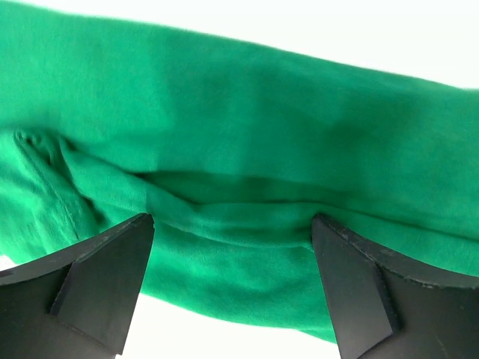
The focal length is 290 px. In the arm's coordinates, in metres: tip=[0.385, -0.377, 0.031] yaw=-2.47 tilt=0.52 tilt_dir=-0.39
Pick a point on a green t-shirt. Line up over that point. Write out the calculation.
Green t-shirt: at (232, 140)
Spot straight below the gripper: (230, 215)
Error right in the picture ~ 0.001 m
Error up in the picture ~ 0.039 m
Picture right, in the arm's axes = (cos(yaw), sin(yaw)) = (cos(-2.47), sin(-2.47)) = (-0.783, -0.622)
Picture up, in the arm's axes = (-sin(yaw), cos(yaw)) = (0.622, -0.783)
Move = error right * picture right + error up * picture up = 0.001 * (-0.783, -0.622) + 0.039 * (0.622, -0.783) = (0.023, -0.031) m
Target = tip + move = (0.385, -0.377) + (0.023, -0.031) = (0.408, -0.408) m
Length of the move = sqrt(0.023**2 + (-0.031)**2) = 0.039 m
Lined up to begin with (within 0.02 m)? 0.039 >= 0.02, so no
